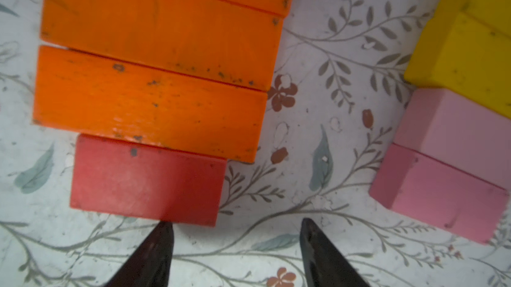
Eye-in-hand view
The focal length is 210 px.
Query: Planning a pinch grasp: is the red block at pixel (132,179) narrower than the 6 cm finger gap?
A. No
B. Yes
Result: B.
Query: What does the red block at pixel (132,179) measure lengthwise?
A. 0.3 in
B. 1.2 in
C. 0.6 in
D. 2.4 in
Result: D.
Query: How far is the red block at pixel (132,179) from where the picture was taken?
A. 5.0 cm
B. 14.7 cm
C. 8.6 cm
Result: C.
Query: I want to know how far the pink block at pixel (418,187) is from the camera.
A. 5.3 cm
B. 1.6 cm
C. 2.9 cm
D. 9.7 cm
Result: D.
